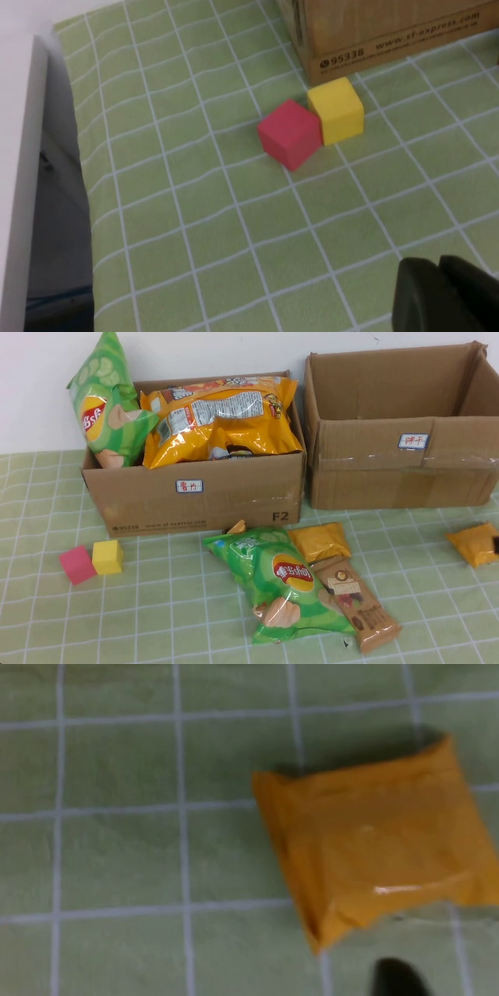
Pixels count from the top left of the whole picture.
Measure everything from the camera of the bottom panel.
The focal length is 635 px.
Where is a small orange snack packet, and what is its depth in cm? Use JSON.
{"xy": [384, 840], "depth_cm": 21.6}
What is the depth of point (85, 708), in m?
0.263
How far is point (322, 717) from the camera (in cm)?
26.1
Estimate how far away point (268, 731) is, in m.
0.259
